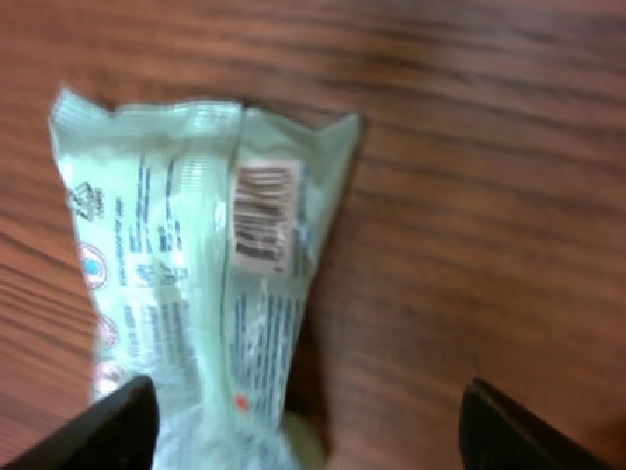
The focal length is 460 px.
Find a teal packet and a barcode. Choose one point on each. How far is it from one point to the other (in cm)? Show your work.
Teal packet: pixel (205, 180), depth ≈ 12.3 cm
Barcode: pixel (264, 192), depth ≈ 12.4 cm
Offset in the image plane ≈ 1.6 cm
Depth offset = 12.4 − 12.3 = 0.1 cm
Distance = √(offset in the image plane² + depth offset²) = √(1.6² + 0.1²) = 1.6 cm
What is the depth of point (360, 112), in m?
0.13
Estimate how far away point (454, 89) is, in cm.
12.2
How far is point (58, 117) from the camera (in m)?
0.14
